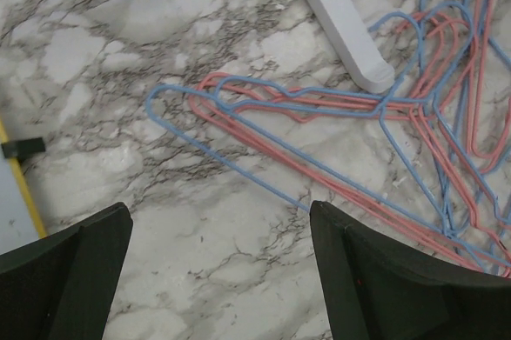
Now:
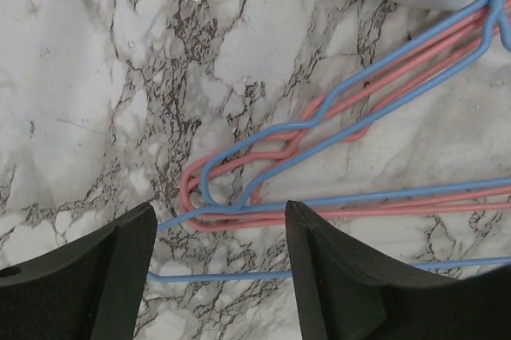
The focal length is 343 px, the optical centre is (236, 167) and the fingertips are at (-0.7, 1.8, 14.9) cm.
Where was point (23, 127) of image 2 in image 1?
out of view
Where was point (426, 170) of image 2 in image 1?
[320, 162]
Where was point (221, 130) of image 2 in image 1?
[243, 70]
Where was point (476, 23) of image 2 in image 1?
[373, 106]
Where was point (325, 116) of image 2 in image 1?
[296, 98]
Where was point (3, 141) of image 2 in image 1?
out of view
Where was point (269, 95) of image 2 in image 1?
[276, 72]
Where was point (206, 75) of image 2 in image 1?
[256, 40]
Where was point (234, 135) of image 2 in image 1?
[248, 76]
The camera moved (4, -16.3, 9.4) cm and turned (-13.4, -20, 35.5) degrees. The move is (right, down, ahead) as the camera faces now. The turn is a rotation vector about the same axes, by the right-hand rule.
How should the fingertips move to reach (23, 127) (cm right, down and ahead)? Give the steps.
Same point in image 1: out of view, so can't triangulate
Estimated depth ~ 20.6 cm
Right of the camera = (x - centre x) * depth / focal length = (23 - 236) * 20.6 / 343 = -12.8 cm
Down from the camera = (y - centre y) * depth / focal length = (127 - 167) * 20.6 / 343 = -2.4 cm
From the fingertips = (right, down, depth) - fingertips = (-12.8, -2.4, 20.6) - (-0.7, 1.8, 14.9) = (-12.1, -4.2, 5.7) cm
Between the fingers? no
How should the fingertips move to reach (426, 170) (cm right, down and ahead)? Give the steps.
Same point in image 1: (320, 162)
Lens distortion: small
With the camera's turn undone = (320, 162) rotated by (13.4, 20, -35.5) degrees = (414, -24)
Shift in y = -24 - 170 = -194 px
Pixels from centre = -24 - 167 = -191 px
Depth = (focal length * move down - pixels from centre * move ahead) / shift = (343 * (-16.3) - (-191) * 9.4) / (-194) = (-5590.9 - (-1795.4)) / (-194) = -3795.5 / (-194) = 19.6 cm
Right of the camera = (x - centre x) * depth / focal length = (426 - 236) * 19.6 / 343 = 10.9 cm
Down from the camera = (y - centre y) * depth / focal length = (170 - 167) * 19.6 / 343 = 0.2 cm
From the fingertips = (right, down, depth) - fingertips = (10.9, 0.2, 19.6) - (-0.7, 1.8, 14.9) = (11.6, -1.6, 4.7) cm
Between the fingers? no
